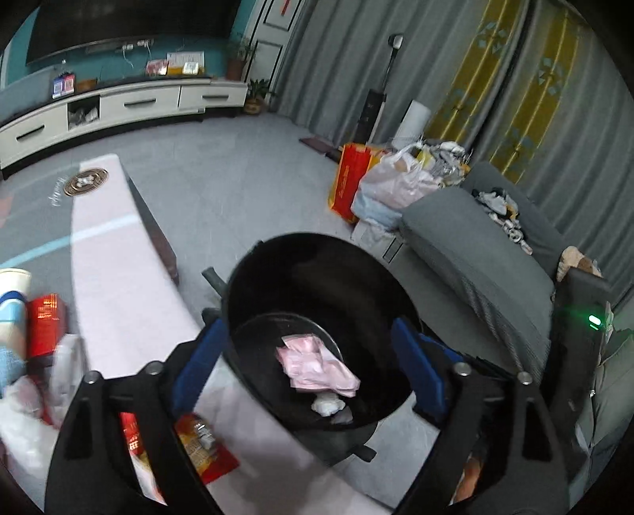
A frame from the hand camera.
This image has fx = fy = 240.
How much distance separates the camera from the black round trash bin at (277, 277), in cm?
31.7

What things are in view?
A gripper, a black bin, a table with a pale runner, a grey sofa, bags, curtains, a white cabinet and a TV are in view.

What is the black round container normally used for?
It is normally used for holding rubbish.

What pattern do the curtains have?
Grey with patterned yellow vertical bands

